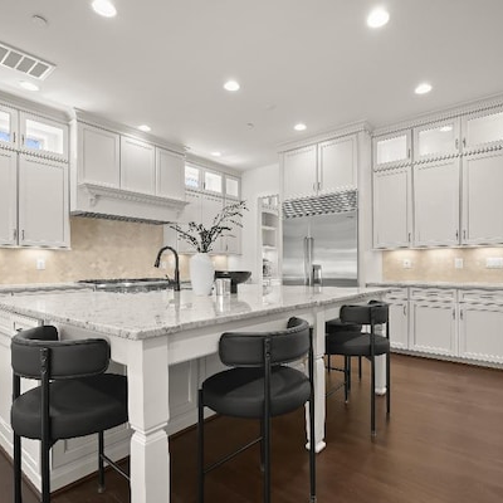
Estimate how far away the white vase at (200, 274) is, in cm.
239.5
